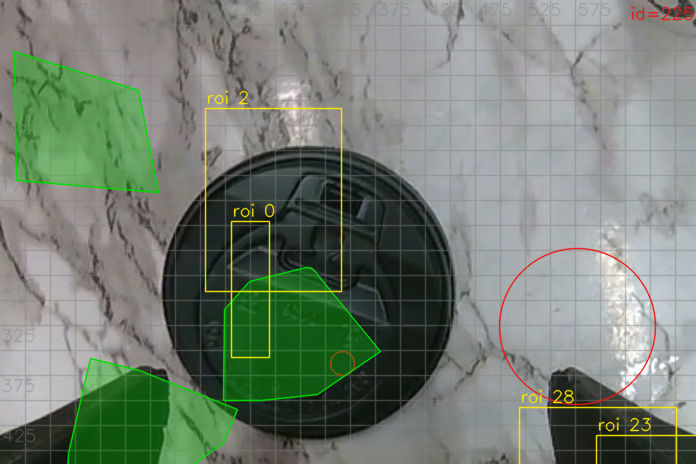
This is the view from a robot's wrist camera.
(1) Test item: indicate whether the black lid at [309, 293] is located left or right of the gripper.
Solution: Left
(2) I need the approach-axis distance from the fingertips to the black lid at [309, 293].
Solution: 4.8 centimetres
